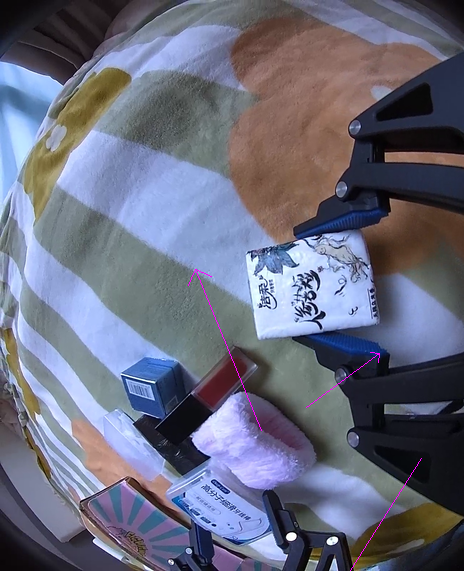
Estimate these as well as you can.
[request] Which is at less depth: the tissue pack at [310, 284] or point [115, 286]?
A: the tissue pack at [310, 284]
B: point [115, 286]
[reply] A: the tissue pack at [310, 284]
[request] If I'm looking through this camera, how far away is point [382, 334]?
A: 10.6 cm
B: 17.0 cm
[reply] A: 10.6 cm
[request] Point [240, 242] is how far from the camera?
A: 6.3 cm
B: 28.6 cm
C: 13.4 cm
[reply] C: 13.4 cm
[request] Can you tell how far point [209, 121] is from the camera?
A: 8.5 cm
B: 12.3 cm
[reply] B: 12.3 cm
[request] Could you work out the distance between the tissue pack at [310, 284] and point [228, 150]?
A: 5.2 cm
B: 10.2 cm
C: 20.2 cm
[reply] B: 10.2 cm
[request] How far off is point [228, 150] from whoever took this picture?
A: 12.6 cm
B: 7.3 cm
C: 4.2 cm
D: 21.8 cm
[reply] A: 12.6 cm
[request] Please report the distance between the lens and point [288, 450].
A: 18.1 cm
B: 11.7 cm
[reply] B: 11.7 cm
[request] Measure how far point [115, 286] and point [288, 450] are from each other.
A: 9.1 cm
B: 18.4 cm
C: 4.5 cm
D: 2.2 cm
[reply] B: 18.4 cm
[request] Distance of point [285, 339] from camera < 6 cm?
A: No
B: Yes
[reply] A: No
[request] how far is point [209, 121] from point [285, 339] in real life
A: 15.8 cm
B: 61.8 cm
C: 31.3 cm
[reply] A: 15.8 cm
